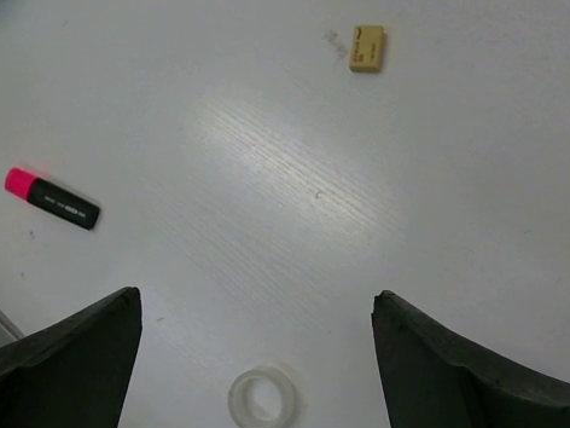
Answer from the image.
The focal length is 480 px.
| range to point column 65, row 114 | 46.3 centimeters |
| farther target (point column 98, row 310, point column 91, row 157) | point column 91, row 157 |
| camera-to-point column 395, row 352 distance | 12.2 centimeters |
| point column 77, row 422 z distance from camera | 10.0 centimeters |
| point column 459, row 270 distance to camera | 34.7 centimeters |
